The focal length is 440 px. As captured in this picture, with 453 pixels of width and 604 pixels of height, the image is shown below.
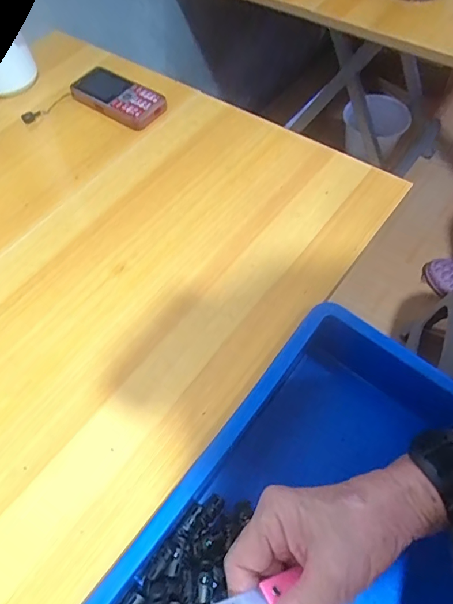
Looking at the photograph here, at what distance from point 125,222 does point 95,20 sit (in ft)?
1.84

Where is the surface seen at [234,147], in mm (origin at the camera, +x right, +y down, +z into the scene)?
(10, -187, 528)

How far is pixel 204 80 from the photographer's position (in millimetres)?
1020

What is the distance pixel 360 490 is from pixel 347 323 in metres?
0.15

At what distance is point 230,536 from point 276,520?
94 mm

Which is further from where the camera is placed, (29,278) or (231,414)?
(29,278)

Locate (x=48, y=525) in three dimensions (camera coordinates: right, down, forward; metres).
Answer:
(-0.133, 0.167, 0.326)

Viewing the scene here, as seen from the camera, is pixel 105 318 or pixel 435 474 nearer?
pixel 435 474

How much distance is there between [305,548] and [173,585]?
0.400 feet

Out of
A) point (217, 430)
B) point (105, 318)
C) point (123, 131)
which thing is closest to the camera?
point (217, 430)

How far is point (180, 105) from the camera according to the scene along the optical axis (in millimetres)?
563

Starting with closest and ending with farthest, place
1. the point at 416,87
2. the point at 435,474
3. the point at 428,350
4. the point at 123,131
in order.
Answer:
the point at 435,474 → the point at 123,131 → the point at 428,350 → the point at 416,87

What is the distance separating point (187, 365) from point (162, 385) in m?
0.03

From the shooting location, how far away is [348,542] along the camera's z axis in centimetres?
26.1

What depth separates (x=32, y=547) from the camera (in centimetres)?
32.0

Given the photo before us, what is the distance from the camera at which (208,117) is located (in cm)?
55.0

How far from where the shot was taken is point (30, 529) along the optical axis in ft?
1.07

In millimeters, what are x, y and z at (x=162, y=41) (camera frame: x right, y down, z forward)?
(-130, -528, 885)

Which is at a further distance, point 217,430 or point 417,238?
point 417,238

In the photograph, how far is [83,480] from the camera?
0.34 metres

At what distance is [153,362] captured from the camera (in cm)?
38.5

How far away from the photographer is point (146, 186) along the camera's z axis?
1.656 ft

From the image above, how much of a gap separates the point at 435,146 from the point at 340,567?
1149mm
